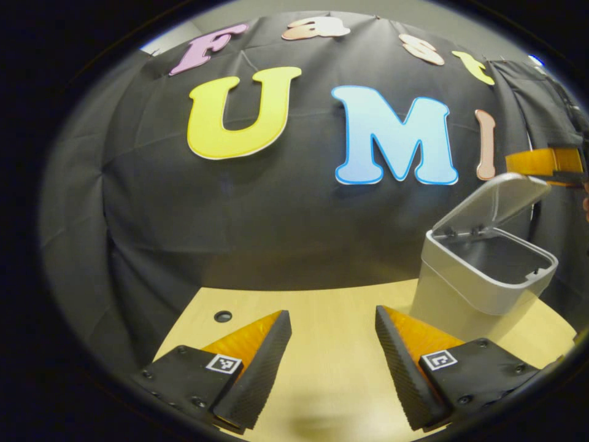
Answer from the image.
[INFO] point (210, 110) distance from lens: 421 mm
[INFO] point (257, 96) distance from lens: 409 mm
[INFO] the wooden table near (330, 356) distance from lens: 324 mm
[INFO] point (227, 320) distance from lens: 459 mm
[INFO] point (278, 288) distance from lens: 578 mm
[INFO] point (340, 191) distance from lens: 465 mm
